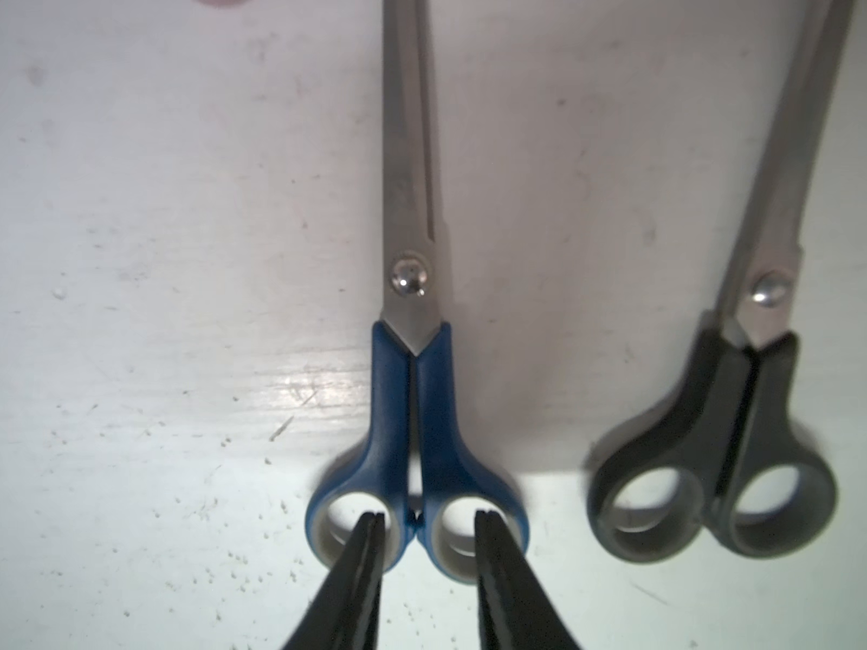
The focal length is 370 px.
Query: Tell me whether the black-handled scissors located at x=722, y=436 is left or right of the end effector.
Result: Right
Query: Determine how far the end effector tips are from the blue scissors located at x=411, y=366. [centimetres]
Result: About 4.0 cm
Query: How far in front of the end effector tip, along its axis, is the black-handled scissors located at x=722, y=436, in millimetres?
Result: About 8 mm
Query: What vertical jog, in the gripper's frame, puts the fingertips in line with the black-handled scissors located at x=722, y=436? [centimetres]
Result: 2.3 cm up
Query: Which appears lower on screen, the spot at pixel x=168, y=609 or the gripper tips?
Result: The spot at pixel x=168, y=609
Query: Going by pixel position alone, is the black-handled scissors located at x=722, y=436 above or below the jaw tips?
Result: Above
